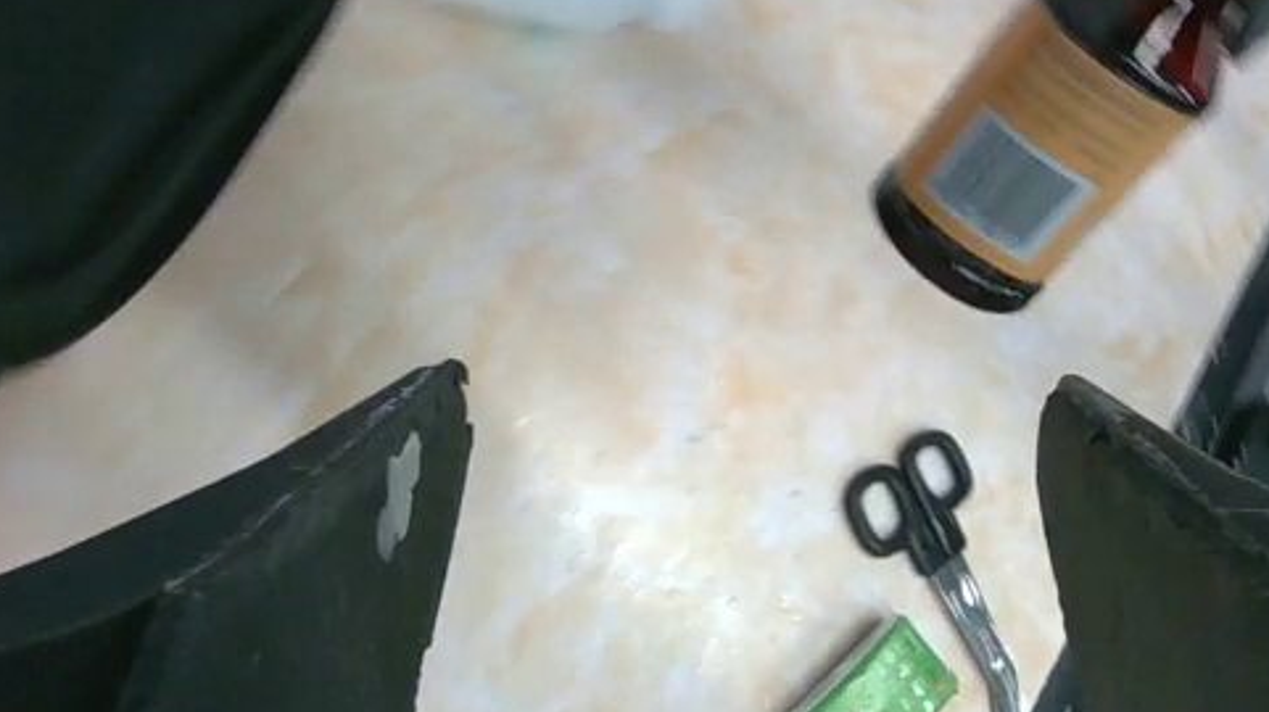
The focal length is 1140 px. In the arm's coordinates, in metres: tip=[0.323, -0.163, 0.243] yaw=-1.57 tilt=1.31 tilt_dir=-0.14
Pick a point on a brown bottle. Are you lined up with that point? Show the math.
Brown bottle: pixel (1090, 80)
Where the gripper would land if lowered straight down: (372, 591)
Offset right in the picture ≈ 0.081 m
Offset up in the picture ≈ 0.079 m
Picture right, in the arm's axes = (cos(yaw), sin(yaw)) = (cos(-1.57), sin(-1.57)) = (0.001, -1.000)
Picture up, in the arm's axes = (-sin(yaw), cos(yaw)) = (1.000, 0.001)
Move = offset right · picture right + offset up · picture up = 0.081 · (0.001, -1.000) + 0.079 · (1.000, 0.001) = (0.079, -0.081) m
New position = tip + move = (0.323, -0.163) + (0.079, -0.081) = (0.402, -0.244) m
Length of the move = √(0.079² + (-0.081)²) = 0.113 m
Lined up (within 0.02 m)? 0.113 ≥ 0.02, so no
